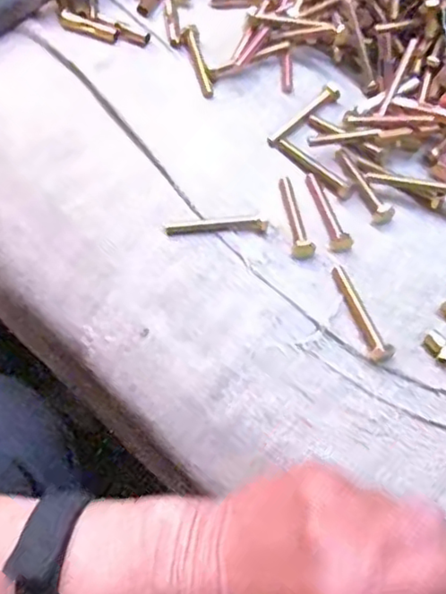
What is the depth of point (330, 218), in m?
0.394
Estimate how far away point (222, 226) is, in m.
0.393
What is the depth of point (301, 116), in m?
0.437
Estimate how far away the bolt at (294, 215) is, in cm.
40.0
